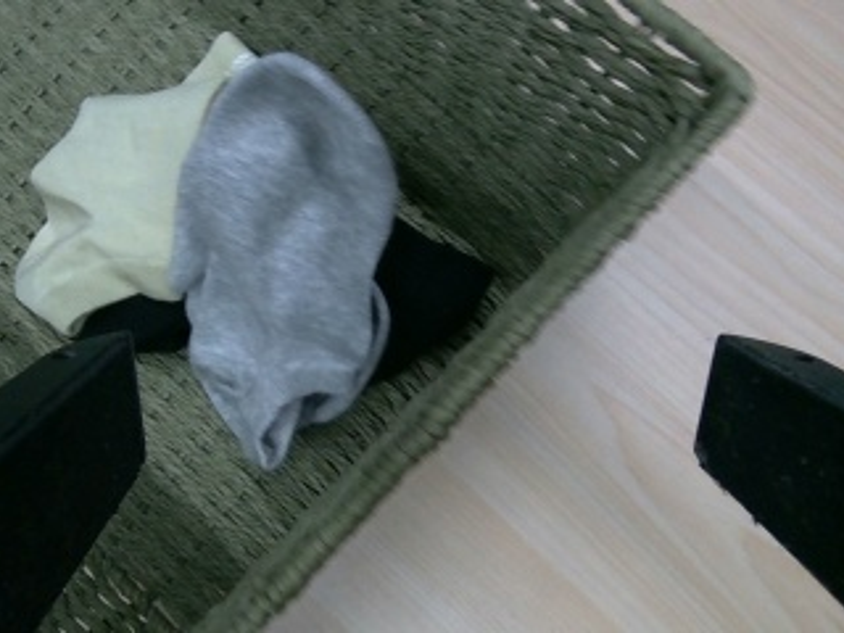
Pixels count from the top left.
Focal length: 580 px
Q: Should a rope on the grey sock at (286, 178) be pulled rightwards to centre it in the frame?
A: yes
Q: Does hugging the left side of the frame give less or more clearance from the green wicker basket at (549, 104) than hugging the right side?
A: more
